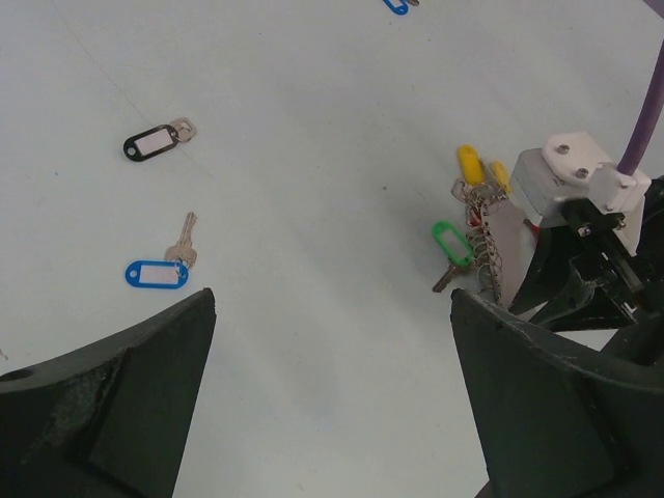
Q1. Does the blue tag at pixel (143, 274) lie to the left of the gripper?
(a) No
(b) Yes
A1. (b) Yes

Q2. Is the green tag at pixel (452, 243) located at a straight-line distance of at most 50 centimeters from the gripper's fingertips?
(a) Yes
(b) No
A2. (a) Yes

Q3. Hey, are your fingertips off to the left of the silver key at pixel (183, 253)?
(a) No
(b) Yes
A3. (a) No

